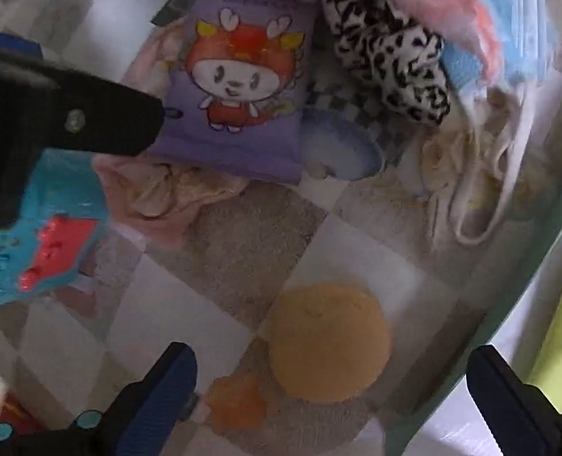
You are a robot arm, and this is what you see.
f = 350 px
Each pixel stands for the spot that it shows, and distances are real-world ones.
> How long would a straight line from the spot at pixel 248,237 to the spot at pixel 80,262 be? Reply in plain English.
Looks like 9.6 centimetres.
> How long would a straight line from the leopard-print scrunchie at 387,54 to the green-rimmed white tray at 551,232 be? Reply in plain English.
Looks like 9.7 centimetres.
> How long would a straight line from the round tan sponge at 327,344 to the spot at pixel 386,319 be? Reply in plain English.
Looks like 2.9 centimetres.
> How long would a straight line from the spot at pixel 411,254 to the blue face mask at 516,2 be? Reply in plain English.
Looks like 12.8 centimetres.
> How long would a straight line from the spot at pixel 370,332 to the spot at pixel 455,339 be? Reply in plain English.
Looks like 4.2 centimetres.
